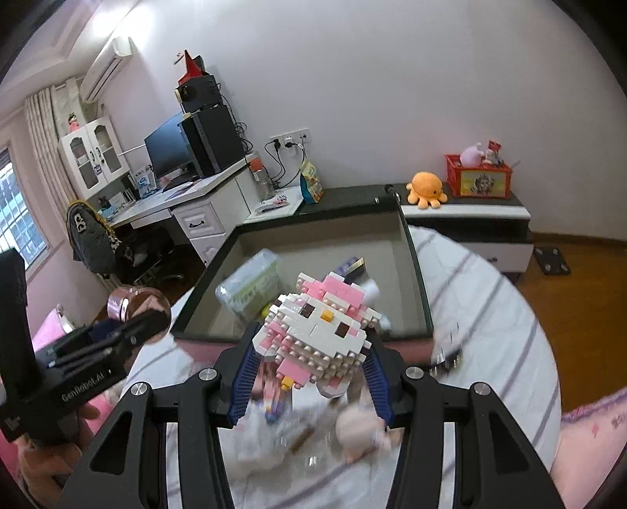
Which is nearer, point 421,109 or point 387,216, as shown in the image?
point 387,216

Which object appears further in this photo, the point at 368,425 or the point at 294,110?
the point at 294,110

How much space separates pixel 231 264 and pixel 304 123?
1.128 metres

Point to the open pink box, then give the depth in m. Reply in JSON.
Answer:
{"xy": [415, 274], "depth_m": 0.234}

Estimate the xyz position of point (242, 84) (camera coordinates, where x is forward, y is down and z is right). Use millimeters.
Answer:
(1074, -1077, -390)

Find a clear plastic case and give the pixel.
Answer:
(251, 286)

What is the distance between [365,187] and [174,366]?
4.191 feet

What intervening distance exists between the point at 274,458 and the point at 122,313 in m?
0.165

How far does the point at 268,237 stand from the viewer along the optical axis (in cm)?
41.4

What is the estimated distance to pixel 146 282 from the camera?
1687 mm

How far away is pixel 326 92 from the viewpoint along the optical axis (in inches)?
40.05

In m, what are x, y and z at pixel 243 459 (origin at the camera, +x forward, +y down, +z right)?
(0.141, 0.151, -0.052)

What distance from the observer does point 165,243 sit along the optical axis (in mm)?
1648

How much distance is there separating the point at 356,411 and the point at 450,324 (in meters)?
0.138

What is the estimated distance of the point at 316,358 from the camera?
0.085 meters

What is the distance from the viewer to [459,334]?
20.7cm

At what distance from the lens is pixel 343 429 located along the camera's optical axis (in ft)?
0.498

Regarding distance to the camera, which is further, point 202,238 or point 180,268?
point 180,268

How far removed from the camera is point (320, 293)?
10.8cm
